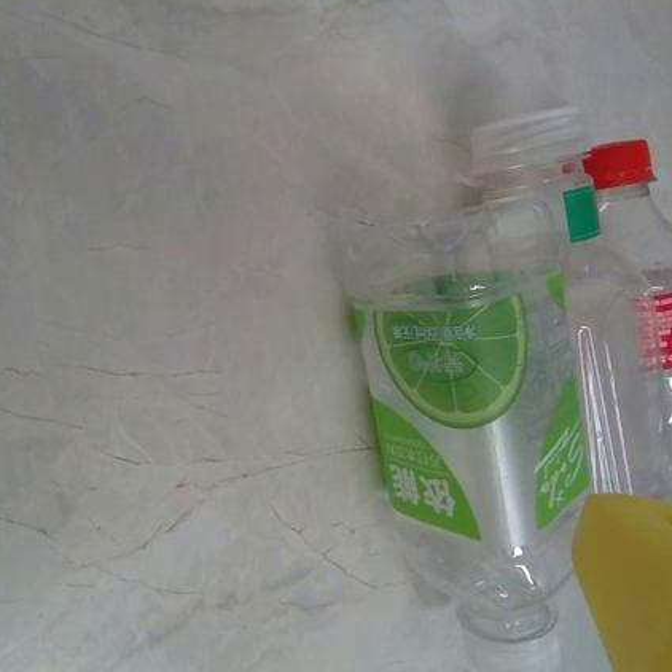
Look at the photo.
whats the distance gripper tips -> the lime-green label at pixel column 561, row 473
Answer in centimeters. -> The gap is 13.5 centimetres.
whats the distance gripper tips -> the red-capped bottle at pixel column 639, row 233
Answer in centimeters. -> The gap is 23.5 centimetres.
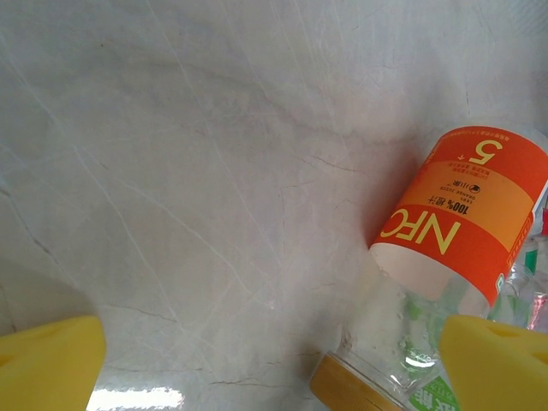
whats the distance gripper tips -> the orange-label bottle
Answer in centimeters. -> The gap is 10.2 centimetres.
